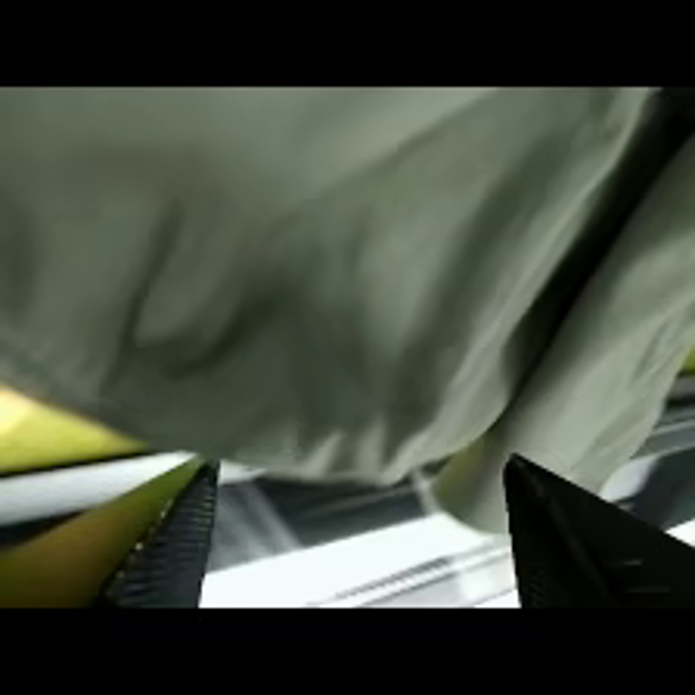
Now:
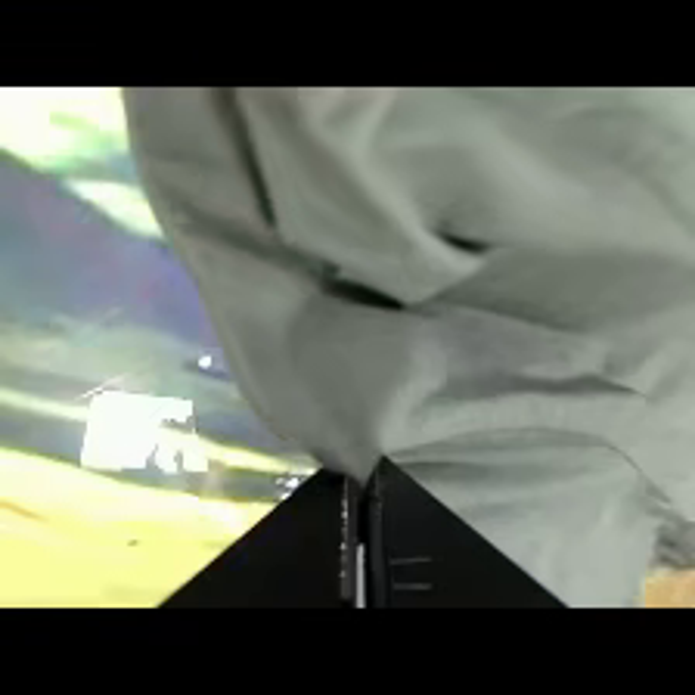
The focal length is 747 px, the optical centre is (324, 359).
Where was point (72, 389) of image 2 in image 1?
out of view
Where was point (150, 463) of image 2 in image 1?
out of view
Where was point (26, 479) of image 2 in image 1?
out of view
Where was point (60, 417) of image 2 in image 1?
out of view
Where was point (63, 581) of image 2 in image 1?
out of view
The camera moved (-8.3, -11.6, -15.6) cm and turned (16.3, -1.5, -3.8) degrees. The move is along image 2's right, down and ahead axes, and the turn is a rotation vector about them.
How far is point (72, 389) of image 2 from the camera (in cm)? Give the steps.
Match in image 1: out of view, so can't triangulate
Depth ~ 19.0 cm
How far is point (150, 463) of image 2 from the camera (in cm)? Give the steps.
Match in image 1: out of view, so can't triangulate
Depth ~ 20.7 cm
